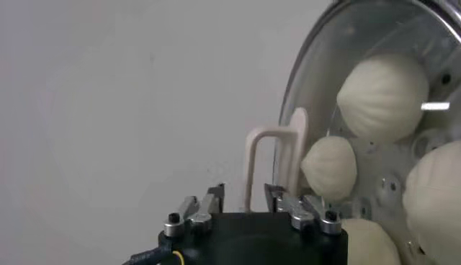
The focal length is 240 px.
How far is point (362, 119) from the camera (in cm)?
21.2
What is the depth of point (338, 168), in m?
0.272
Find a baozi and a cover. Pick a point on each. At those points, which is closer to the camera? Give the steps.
Baozi: at (382, 97), depth ≈ 19.7 cm
Cover: at (360, 36), depth ≈ 23.3 cm
Depths: 19.7 < 23.3
Answer: baozi
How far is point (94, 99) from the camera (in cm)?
50.3
